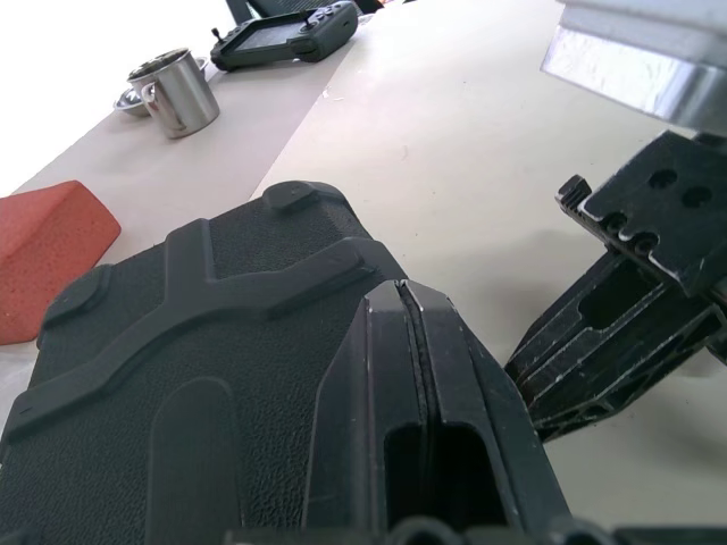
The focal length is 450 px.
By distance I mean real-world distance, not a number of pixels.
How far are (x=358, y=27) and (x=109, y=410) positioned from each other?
1.701ft

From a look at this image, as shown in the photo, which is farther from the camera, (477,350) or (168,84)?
(168,84)

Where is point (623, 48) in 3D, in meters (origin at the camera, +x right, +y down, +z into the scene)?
(0.053, -0.046, 0.088)

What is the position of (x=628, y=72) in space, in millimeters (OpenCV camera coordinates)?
(53, -41, 87)

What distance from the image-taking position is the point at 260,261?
14.6 cm

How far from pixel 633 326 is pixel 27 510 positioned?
150 millimetres

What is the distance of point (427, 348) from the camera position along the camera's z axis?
0.07m

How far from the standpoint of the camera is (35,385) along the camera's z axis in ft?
0.47

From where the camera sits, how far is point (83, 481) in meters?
0.11

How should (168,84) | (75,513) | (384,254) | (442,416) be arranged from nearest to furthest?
(442,416) → (75,513) → (384,254) → (168,84)

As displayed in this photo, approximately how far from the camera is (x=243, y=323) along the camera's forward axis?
0.418 feet

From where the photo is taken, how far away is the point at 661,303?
10.2cm

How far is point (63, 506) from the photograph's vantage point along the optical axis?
103 mm

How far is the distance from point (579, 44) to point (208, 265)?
0.12 metres

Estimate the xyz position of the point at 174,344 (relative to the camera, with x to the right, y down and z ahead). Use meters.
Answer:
(-0.056, 0.021, 0.133)

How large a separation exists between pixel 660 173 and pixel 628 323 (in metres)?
0.04

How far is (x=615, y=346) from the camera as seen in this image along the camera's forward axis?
107mm

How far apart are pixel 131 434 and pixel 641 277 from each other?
13.5 centimetres

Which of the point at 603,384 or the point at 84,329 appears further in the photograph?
the point at 84,329

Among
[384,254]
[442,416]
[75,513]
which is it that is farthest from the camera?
[384,254]

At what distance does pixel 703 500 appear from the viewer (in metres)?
0.10

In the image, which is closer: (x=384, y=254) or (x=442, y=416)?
(x=442, y=416)

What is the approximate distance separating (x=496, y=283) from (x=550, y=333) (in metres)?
0.05
